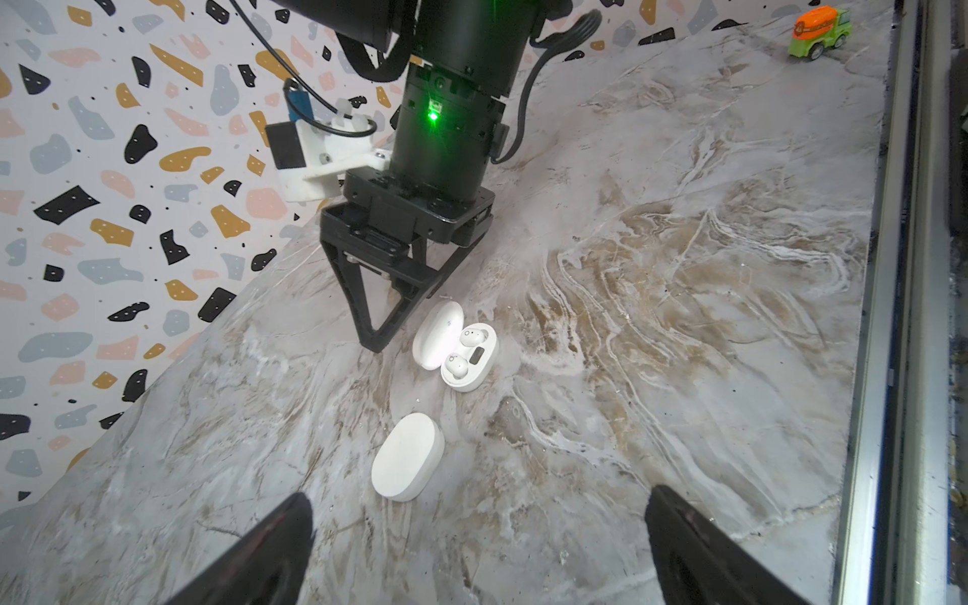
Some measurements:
Compared with the white charging case seen at (411, 450), which side is the orange-and-green toy truck on in the image, left or right?

right

Is the white charging case seen at (411, 450) wider than 0.02 m in width? Answer yes or no.

yes

As seen in the frame, should the orange-and-green toy truck be carried up or down to reach the white charging case seen at (411, 450)?

down

